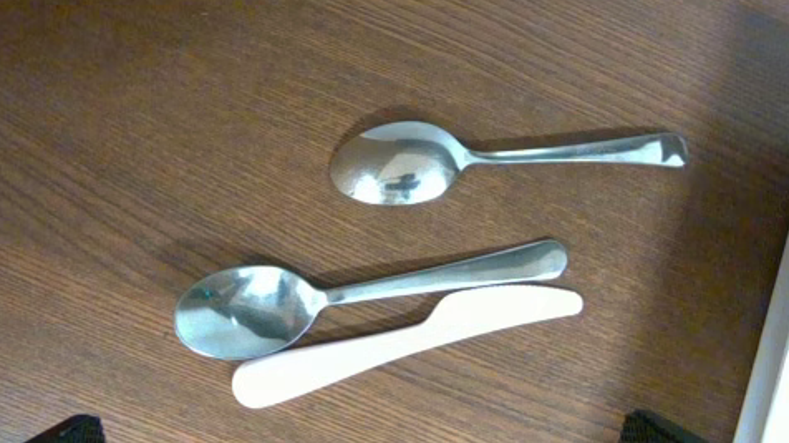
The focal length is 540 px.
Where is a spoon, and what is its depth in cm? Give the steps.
Pixel: (403, 160)
Opposite edges: (330, 169), (681, 137)
Span in the image = √((681 - 330)² + (169 - 137)²) = 352 px
Physical span ≈ 19.1 cm
Depth = focal length · physical span / span in the image = 540 · 19.1 / 352 = 29.3 cm
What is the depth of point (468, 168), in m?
0.279
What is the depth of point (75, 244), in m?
0.257
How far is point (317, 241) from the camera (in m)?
0.267
